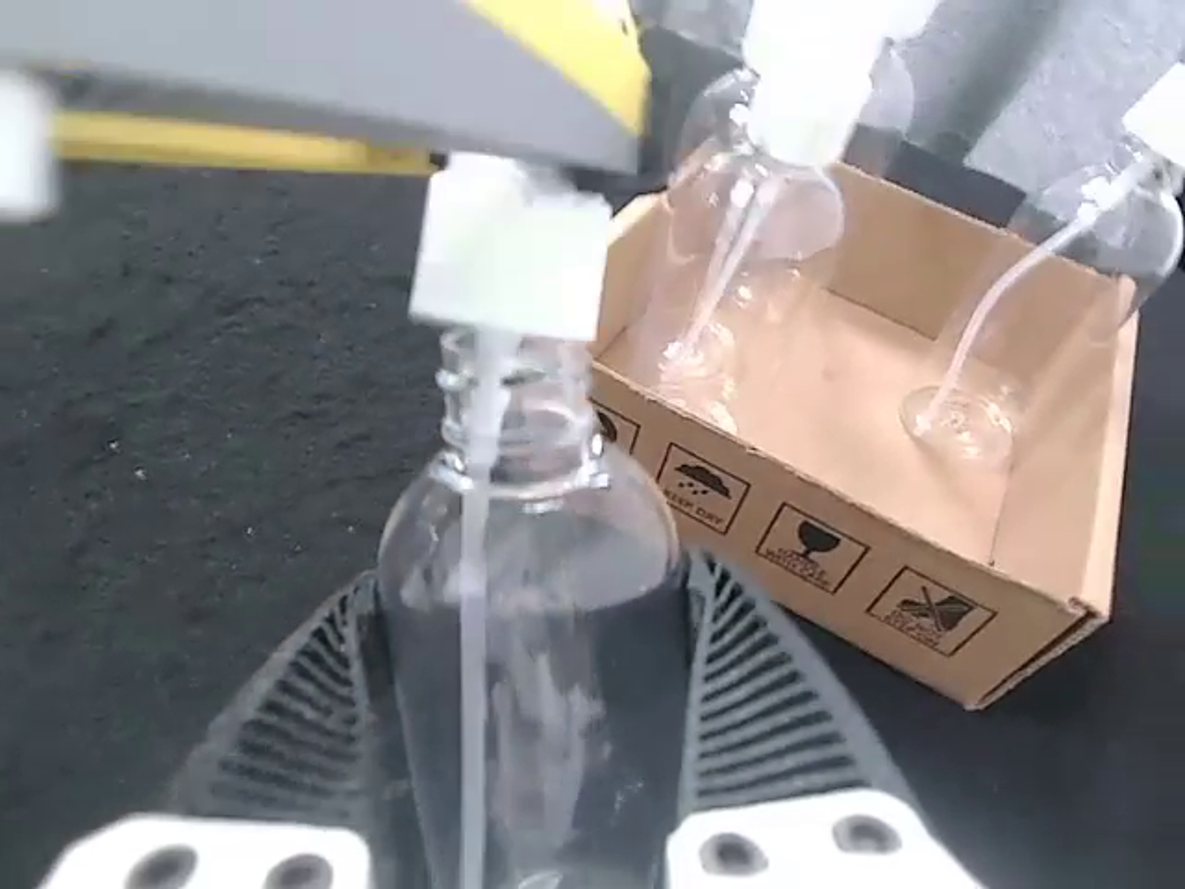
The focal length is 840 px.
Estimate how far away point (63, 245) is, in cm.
27.3
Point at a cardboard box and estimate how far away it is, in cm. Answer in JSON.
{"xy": [965, 575], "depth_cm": 19.3}
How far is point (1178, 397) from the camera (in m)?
0.315
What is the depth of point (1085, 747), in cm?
21.7
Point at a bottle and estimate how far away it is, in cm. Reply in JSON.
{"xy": [1108, 217], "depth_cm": 22.1}
